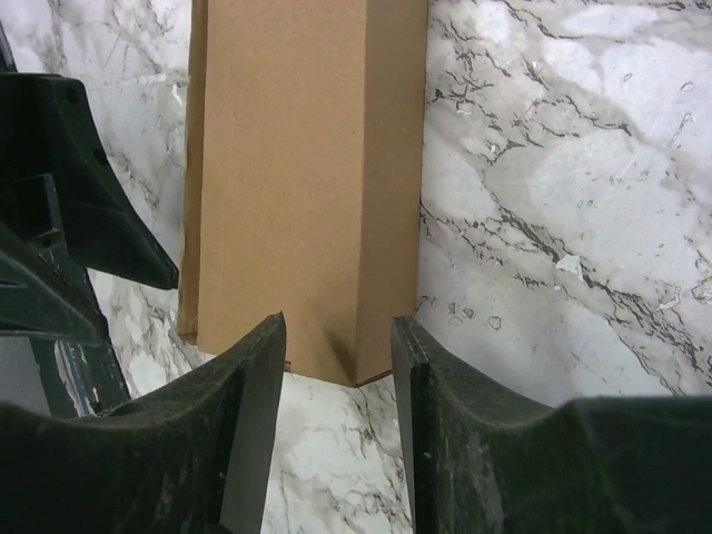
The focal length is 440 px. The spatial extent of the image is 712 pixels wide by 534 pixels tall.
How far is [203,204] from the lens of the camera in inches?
8.06

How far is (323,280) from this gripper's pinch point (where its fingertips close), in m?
0.021

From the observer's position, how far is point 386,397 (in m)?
0.210

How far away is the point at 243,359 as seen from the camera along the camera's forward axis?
3.96 inches

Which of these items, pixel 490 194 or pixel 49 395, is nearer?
pixel 490 194

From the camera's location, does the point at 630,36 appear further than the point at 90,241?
No

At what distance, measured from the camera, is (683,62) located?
146 millimetres

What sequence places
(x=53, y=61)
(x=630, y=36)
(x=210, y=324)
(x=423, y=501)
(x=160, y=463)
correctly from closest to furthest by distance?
(x=160, y=463) < (x=423, y=501) < (x=630, y=36) < (x=210, y=324) < (x=53, y=61)

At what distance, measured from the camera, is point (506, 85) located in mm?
178

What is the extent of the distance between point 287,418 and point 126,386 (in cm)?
17.0

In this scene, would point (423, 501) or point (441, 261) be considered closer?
point (423, 501)

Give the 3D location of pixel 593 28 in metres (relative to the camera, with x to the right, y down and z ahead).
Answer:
(0.087, -0.089, 0.161)

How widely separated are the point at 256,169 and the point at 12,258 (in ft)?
0.342

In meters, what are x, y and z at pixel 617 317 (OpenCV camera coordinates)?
(0.094, 0.018, 0.157)

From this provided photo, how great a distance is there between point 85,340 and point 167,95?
19.5cm

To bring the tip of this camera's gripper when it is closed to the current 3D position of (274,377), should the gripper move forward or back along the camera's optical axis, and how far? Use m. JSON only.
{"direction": "back", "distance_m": 0.028}

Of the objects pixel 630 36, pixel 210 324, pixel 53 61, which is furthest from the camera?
pixel 53 61

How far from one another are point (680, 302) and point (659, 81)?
3.00 inches

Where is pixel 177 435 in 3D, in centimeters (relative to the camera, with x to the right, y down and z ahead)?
(-2.4, 2.2, 5.8)

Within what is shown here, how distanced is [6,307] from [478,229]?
206 millimetres

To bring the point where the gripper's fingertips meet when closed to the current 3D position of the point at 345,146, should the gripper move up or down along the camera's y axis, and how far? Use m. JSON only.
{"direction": "up", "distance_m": 0.063}

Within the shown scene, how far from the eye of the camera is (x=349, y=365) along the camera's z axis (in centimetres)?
15.8

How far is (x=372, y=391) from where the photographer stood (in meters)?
0.215

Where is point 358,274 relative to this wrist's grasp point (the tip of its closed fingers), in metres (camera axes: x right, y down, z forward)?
(0.007, -0.016, 0.006)

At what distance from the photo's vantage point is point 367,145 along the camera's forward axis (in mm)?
156

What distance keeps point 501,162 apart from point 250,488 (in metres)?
0.150

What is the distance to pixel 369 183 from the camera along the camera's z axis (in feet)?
0.521
